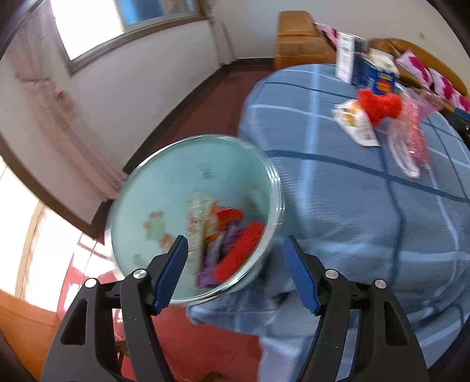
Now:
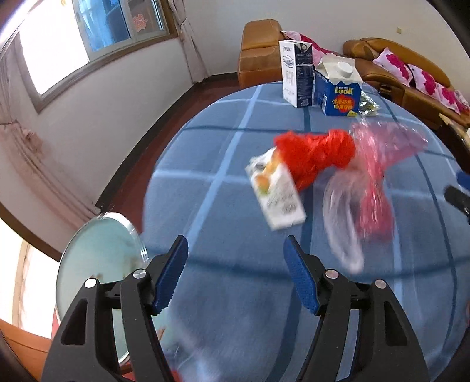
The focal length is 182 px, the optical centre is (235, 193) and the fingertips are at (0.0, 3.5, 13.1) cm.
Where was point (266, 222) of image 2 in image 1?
[356, 142]
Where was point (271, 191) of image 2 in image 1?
[355, 124]
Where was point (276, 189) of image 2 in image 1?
[359, 124]
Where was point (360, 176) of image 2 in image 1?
[406, 124]
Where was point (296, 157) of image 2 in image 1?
[370, 106]
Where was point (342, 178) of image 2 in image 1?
[396, 124]
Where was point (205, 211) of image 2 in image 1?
[316, 131]
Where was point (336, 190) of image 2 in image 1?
[394, 130]
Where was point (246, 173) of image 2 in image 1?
[332, 114]
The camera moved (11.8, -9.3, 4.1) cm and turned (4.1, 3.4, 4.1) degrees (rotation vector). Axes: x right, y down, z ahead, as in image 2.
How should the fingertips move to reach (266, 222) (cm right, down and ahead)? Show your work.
In image 1: (356, 142)
Lens distortion: too large to triangulate
Depth by eye ≈ 17.0 cm
Right of the camera = (x - centre x) × depth / focal length = (266 - 235) × 17.0 / 182 = 2.9 cm
Down from the camera = (y - centre y) × depth / focal length = (222 - 193) × 17.0 / 182 = 2.7 cm
From the fingertips = (right, down, depth) - fingertips = (2.9, 2.7, 17.0) - (0.0, 3.5, 13.1) = (2.9, -0.8, 3.9) cm
Between the fingers? no
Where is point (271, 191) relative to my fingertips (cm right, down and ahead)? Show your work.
In image 1: (355, 124)
Lens distortion: too large to triangulate
Depth by eye ≈ 17.7 cm
Right of the camera = (x - centre x) × depth / focal length = (271 - 235) × 17.7 / 182 = 3.5 cm
Down from the camera = (y - centre y) × depth / focal length = (191 - 193) × 17.7 / 182 = -0.2 cm
From the fingertips = (right, down, depth) - fingertips = (3.5, -0.2, 17.7) - (0.0, 3.5, 13.1) = (3.5, -3.7, 4.6) cm
Between the fingers? no
